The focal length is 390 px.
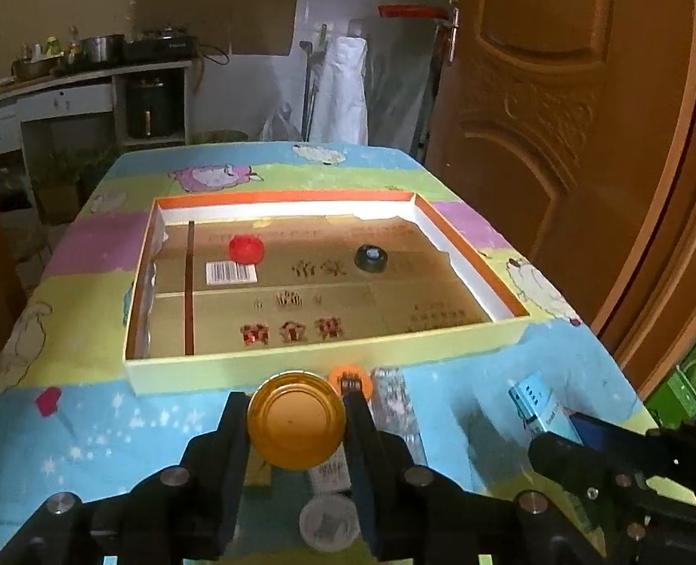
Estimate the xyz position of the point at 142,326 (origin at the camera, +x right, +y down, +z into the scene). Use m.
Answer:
(-0.145, 0.030, 0.244)

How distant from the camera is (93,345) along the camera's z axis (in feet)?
0.75

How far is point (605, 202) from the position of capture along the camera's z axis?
1.820ft

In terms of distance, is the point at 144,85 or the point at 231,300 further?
the point at 144,85

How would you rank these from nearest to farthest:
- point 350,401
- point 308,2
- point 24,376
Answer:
point 350,401 < point 24,376 < point 308,2

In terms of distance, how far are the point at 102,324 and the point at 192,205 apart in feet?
0.56

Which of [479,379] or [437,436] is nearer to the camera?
[437,436]

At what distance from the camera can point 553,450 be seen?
0.13 m

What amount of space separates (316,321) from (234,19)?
2.06 m

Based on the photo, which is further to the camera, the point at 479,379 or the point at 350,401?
the point at 479,379

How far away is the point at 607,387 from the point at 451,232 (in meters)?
0.22

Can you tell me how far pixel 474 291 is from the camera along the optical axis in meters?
0.35

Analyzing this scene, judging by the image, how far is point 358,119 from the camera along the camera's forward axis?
4.783 feet

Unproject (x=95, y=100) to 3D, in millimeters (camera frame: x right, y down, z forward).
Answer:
(-1045, -810, 1253)

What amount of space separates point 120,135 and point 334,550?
1.82 meters

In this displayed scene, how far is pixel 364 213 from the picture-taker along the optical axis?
44.4 centimetres

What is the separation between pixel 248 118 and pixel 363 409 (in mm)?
2149

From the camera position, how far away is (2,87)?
1066 mm

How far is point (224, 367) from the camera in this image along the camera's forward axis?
0.21m

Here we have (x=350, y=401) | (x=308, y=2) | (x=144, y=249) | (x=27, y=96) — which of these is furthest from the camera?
(x=308, y=2)

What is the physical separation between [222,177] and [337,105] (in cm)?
107.5

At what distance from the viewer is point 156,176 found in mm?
494

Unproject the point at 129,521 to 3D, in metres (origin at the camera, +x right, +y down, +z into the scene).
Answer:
(-0.040, 0.045, 0.054)
